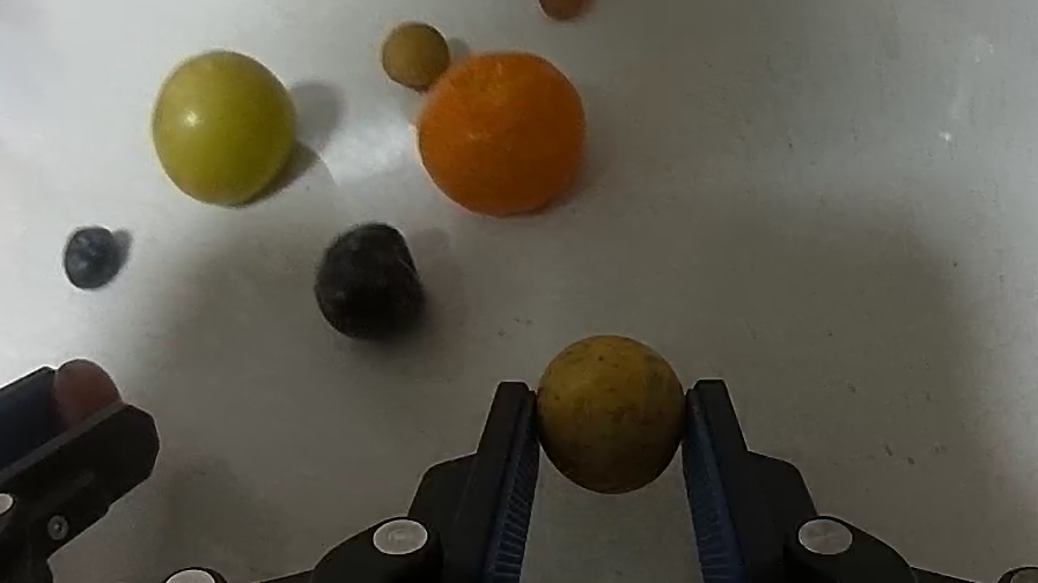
- First claim: the small yellow-brown fruit at <416, 53> is nearer the camera than the speckled yellow fruit at <609, 398>. Second claim: the speckled yellow fruit at <609, 398> is nearer the camera than the small yellow-brown fruit at <416, 53>. Which is false, the first claim or the second claim?
- The first claim
- From the camera's view, does putting your hand on the left side of the dark fruit at <370, 294> and pushing move the dark fruit at <370, 294> toward the speckled yellow fruit at <609, 398>?
- Yes
- Which arrow key, right or left, moves a cursor on this image from the small yellow-brown fruit at <416, 53> toward the speckled yellow fruit at <609, 398>?
- Right
- For the speckled yellow fruit at <609, 398> and the small yellow-brown fruit at <416, 53> to be equally far from the camera by moving only the small yellow-brown fruit at <416, 53>, should the small yellow-brown fruit at <416, 53> go toward the camera or away from the camera?
- Toward the camera
